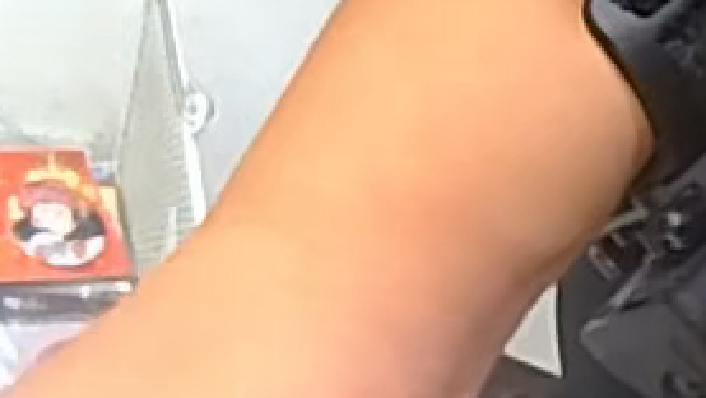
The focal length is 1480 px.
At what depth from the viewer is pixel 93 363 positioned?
0.21 metres

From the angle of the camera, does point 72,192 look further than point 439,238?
Yes

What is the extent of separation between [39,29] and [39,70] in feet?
0.08

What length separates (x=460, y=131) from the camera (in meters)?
0.23

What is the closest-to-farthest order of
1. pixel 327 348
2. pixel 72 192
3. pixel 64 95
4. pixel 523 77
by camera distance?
pixel 327 348, pixel 523 77, pixel 72 192, pixel 64 95

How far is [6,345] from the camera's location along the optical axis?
0.73m

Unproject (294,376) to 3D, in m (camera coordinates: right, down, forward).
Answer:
(-0.008, 0.024, 0.203)

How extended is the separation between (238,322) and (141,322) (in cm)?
1.6

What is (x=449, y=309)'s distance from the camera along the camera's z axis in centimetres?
22.1

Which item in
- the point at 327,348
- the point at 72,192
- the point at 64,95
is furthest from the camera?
the point at 64,95

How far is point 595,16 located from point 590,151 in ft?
0.07

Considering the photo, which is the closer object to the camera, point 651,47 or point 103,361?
point 103,361

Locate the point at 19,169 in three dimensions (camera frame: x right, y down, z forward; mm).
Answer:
(-181, -16, 797)

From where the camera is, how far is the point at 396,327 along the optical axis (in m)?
0.21

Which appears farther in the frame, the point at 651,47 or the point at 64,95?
the point at 64,95

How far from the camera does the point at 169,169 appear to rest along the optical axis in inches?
32.15

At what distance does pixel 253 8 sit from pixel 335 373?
28.54 inches

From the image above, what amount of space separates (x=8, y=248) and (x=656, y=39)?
573 mm

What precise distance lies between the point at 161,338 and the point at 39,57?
2.297 feet

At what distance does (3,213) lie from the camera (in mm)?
772

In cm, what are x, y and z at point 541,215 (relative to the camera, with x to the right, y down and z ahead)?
(2.9, 0.3, 23.0)

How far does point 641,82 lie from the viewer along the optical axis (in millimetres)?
234

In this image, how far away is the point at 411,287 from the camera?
0.22m
